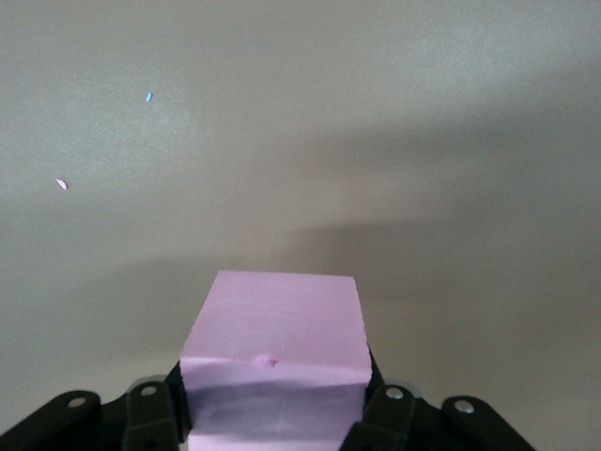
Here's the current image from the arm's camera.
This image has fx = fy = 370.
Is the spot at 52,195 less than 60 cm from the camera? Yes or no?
yes

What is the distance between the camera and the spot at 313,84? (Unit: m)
Its depth is about 0.258 m.

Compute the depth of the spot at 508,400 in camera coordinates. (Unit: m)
Approximately 0.340 m.

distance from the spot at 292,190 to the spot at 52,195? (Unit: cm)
I'd say 17.5 cm.

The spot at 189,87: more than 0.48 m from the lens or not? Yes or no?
no

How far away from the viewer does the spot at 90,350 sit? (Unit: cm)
About 29.5 cm.

